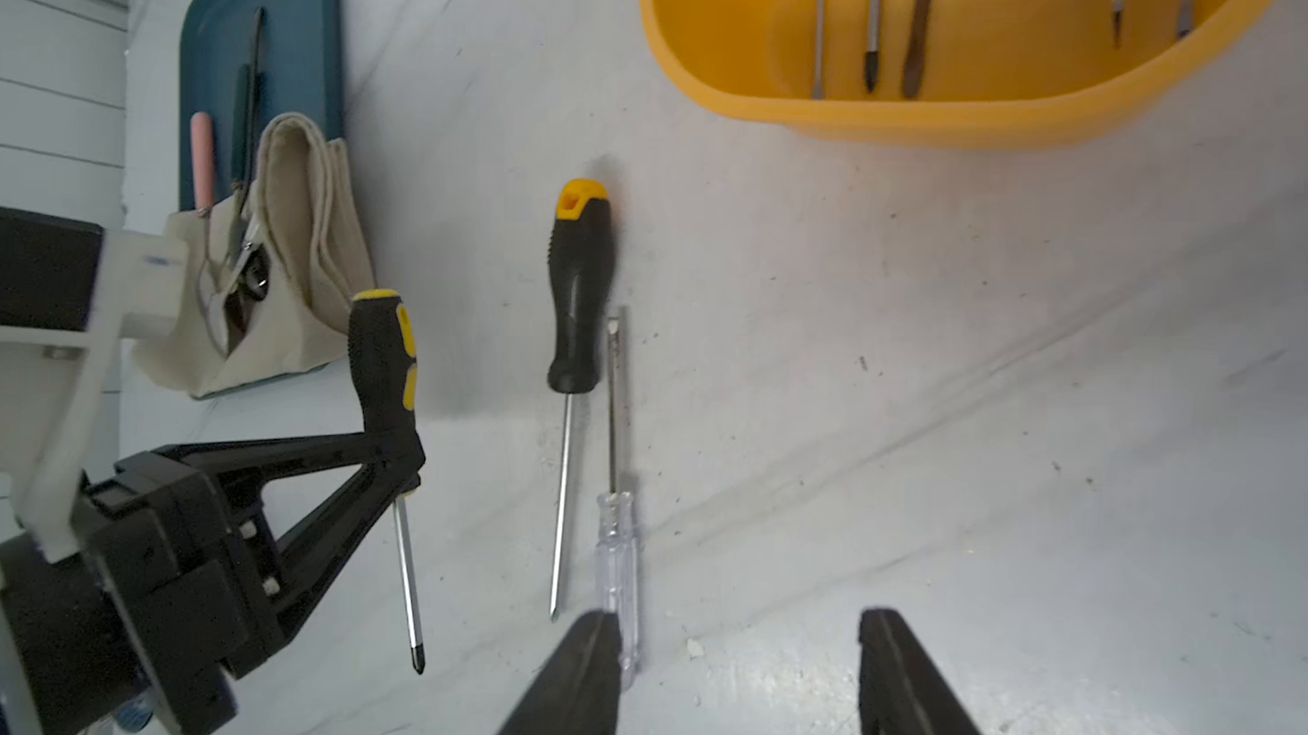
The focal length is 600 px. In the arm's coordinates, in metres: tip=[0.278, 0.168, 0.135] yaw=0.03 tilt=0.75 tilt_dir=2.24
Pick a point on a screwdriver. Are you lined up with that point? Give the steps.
Screwdriver: pixel (579, 250)
Going straight down, the gripper lands at: (918, 503)
Offset right in the image ~ -0.133 m
Offset up in the image ~ 0.089 m
Image right, in the arm's axes = (cos(yaw), sin(yaw)) = (cos(0.03), sin(0.03)) = (1.000, 0.030)
Image up, in the arm's axes = (-sin(yaw), cos(yaw)) = (-0.030, 1.000)
Move = offset right * image right + offset up * image up = -0.133 * (1.000, 0.030) + 0.089 * (-0.030, 1.000) = (-0.136, 0.085) m
Target = tip + move = (0.278, 0.168) + (-0.136, 0.085) = (0.142, 0.253) m
Length of the move = sqrt((-0.136)**2 + 0.085**2) = 0.160 m
Lined up (within 0.02 m)? 0.160 >= 0.02, so no
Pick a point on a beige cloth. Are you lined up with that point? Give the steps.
Beige cloth: pixel (300, 202)
Going straight down, the gripper lands at: (918, 503)
Offset right in the image ~ -0.351 m
Offset up in the image ~ 0.135 m
Image right, in the arm's axes = (cos(yaw), sin(yaw)) = (cos(0.03), sin(0.03)) = (1.000, 0.030)
Image up, in the arm's axes = (-sin(yaw), cos(yaw)) = (-0.030, 1.000)
Move = offset right * image right + offset up * image up = -0.351 * (1.000, 0.030) + 0.135 * (-0.030, 1.000) = (-0.355, 0.124) m
Target = tip + move = (0.278, 0.168) + (-0.355, 0.124) = (-0.077, 0.292) m
Length of the move = sqrt((-0.355)**2 + 0.124**2) = 0.376 m
Lined up (within 0.02 m)? 0.376 >= 0.02, so no
